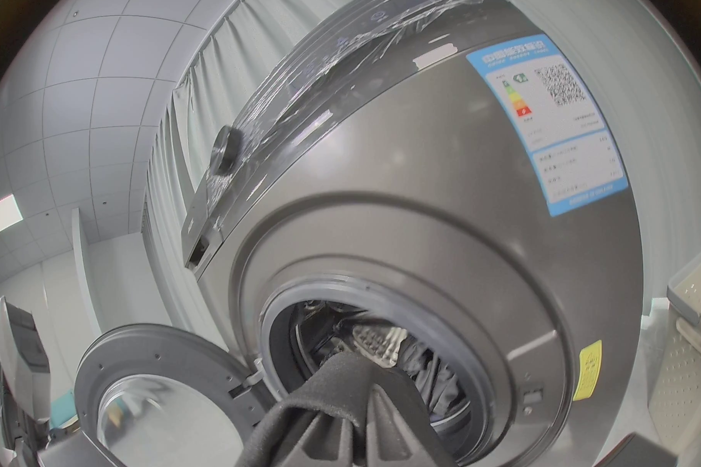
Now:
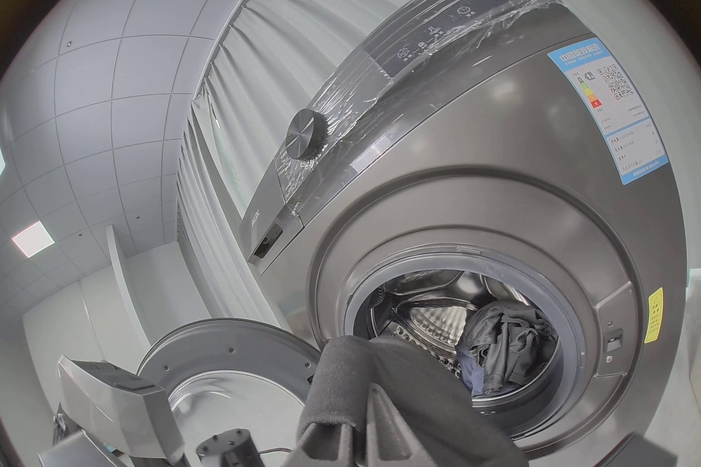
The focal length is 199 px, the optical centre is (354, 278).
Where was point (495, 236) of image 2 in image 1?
[388, 270]
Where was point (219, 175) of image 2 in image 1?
[186, 170]
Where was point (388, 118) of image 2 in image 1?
[288, 138]
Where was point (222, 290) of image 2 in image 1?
[179, 289]
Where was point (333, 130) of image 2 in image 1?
[245, 148]
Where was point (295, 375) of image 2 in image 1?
[217, 387]
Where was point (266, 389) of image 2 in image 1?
[189, 398]
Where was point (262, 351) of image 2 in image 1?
[186, 360]
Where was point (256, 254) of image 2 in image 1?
[191, 261]
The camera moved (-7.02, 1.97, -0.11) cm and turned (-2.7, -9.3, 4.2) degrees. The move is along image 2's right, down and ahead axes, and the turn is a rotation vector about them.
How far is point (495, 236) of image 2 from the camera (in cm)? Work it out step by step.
Match in image 1: (388, 270)
Lens distortion: too large to triangulate
Estimated depth ≈ 14.6 cm
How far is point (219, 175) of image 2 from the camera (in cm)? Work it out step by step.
Match in image 1: (186, 170)
Lens distortion: too large to triangulate
Estimated depth ≈ 120.3 cm
